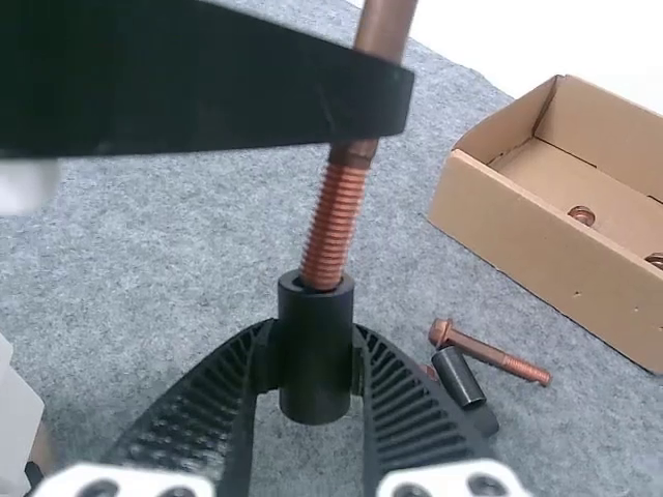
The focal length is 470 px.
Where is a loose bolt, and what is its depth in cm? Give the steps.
Position in the image: (488, 354)
Edges: (430, 328), (548, 371)
Apparent span = √((548 − 430)² + (371 − 328)²) = 126 px
Actual span ≈ 7.5 cm
Distance = focal length × actual span ÷ apparent span = 470 × 7.5 ÷ 126 = 28.0 cm
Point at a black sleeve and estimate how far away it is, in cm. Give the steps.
Position in the image: (314, 348)
Edges: (267, 346), (352, 348)
Apparent span = √((352 − 267)² + (348 − 346)²) = 85 px
Actual span ≈ 2.2 cm
Distance = focal length × actual span ÷ apparent span = 470 × 2.2 ÷ 85 = 12.2 cm
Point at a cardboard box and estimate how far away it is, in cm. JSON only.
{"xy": [539, 250], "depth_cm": 30.8}
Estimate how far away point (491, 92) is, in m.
0.512
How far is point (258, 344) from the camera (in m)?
0.113
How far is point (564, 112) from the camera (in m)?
0.433
